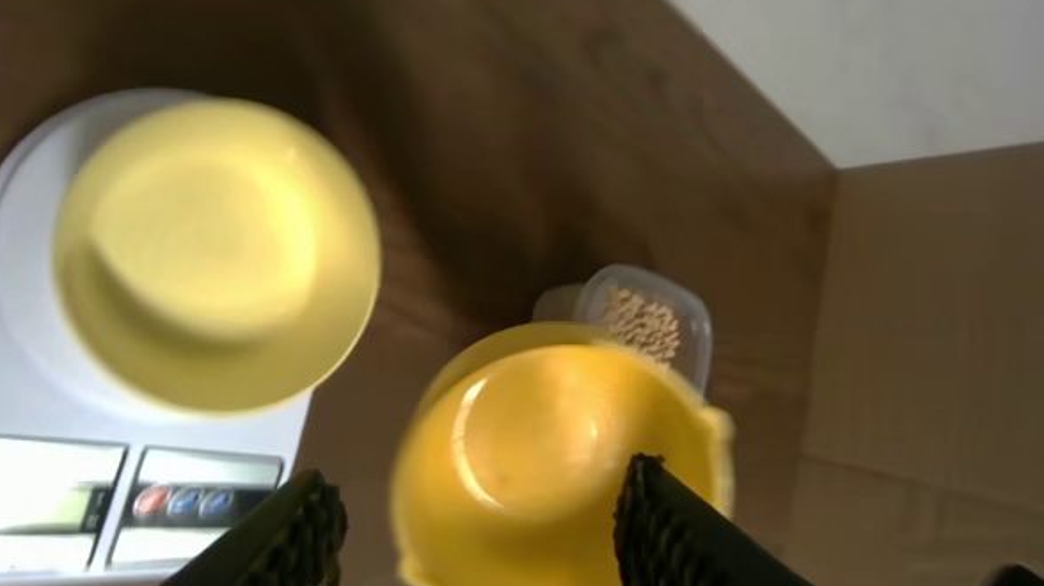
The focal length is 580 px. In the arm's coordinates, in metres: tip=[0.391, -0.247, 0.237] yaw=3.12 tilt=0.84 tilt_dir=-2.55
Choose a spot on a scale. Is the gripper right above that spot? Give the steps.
Scale: pixel (79, 483)
Going straight down, the gripper lands at: (178, 374)
Error right in the image ≈ -0.026 m
Error up in the image ≈ -0.050 m
Image right, in the arm's axes = (cos(yaw), sin(yaw)) = (cos(3.12), sin(3.12)) = (-1.000, 0.022)
Image up, in the arm's axes = (-sin(yaw), cos(yaw)) = (-0.022, -1.000)
Move = error right × image right + error up × image up = -0.026 × (-1.000, 0.022) + (-0.050) × (-0.022, -1.000) = (0.027, 0.049) m
Target = tip + move = (0.391, -0.247) + (0.027, 0.049) = (0.418, -0.198) m
Distance to move = √(0.027² + 0.049²) = 0.056 m
Lined up (within 0.02 m)? 0.056 ≥ 0.02, so no
